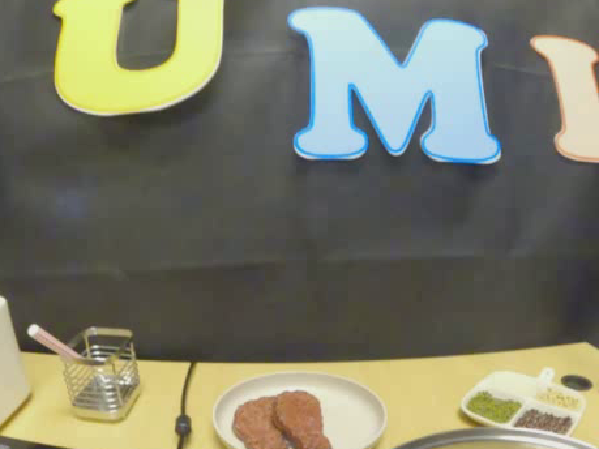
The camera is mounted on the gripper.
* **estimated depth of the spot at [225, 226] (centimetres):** 68.6
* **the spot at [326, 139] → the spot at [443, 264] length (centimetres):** 33.7
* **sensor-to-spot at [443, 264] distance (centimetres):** 75.2
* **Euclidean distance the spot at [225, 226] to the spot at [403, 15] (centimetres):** 55.5
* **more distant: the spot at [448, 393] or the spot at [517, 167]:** spot at [517, 167]
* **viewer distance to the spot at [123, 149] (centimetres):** 64.1
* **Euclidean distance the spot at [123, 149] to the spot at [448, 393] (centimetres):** 68.3
